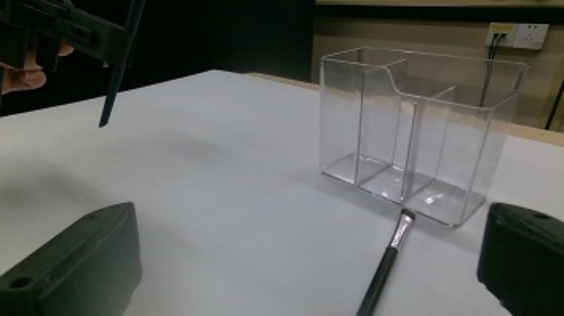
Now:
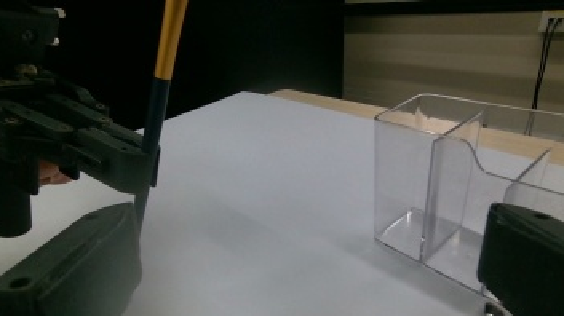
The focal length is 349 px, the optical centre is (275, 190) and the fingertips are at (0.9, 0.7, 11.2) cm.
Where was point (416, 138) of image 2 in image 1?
[351, 76]
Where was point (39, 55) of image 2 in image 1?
out of view
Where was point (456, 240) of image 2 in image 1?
[386, 172]
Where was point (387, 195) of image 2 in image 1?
[331, 140]
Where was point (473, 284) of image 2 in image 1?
[395, 199]
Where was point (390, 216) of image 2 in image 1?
[334, 157]
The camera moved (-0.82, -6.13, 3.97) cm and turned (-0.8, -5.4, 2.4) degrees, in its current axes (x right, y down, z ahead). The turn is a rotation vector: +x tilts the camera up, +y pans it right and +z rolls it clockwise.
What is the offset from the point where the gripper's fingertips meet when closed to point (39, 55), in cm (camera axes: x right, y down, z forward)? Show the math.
Same point in image 1: out of view, so can't triangulate
Depth ≈ 20.9 cm
Right of the camera ≈ -14.4 cm
Down from the camera ≈ -8.3 cm
From the fingertips = (right, down, depth) - fingertips = (-14.4, -8.3, 20.9) - (0.9, 0.7, 11.2) = (-15.3, -9.0, 9.7) cm
Between the fingers? no
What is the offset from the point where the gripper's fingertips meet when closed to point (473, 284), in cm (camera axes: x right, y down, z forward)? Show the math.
Same point in image 1: (395, 199)
Lens distortion: small
With the camera's turn undone = (395, 199) rotated by (0.8, 5.4, -2.4) degrees = (433, 188)
Parallax in y = 188 - 284 = -96 px
Pixels from centre = 188 - 190 = -2 px
Depth = (focal length * move down - pixels from centre * move ahead) / parallax = (349 * (-6.13) - (-2) * 3.97) / (-96) = (-2139.37 - (-7.94)) / (-96) = -2131.43 / (-96) = 22.2 cm
Right of the camera = (x - centre x) * depth / focal length = (473 - 275) * 22.2 / 349 = 12.6 cm
Down from the camera = (y - centre y) * depth / focal length = (284 - 190) * 22.2 / 349 = 6.0 cm
From the fingertips = (right, down, depth) - fingertips = (12.6, 6.0, 22.2) - (0.9, 0.7, 11.2) = (11.7, 5.3, 11.0) cm
Between the fingers? no
